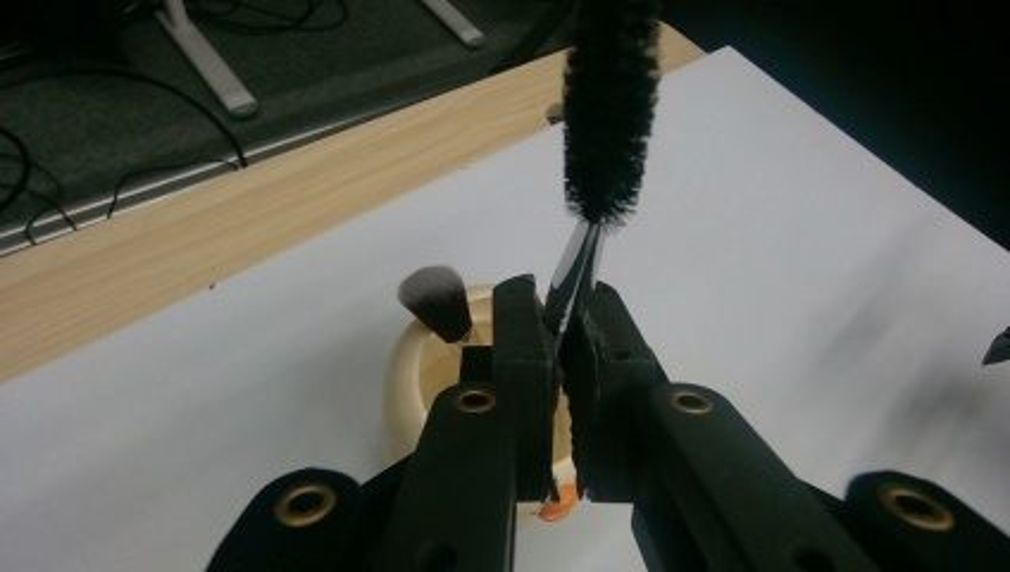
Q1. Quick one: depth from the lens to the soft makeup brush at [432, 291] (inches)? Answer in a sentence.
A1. The z-distance from the camera to the soft makeup brush at [432, 291] is 7.9 in.

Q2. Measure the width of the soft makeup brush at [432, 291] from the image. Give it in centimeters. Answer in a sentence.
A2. The real-world width of the soft makeup brush at [432, 291] is close to 2.2 cm.

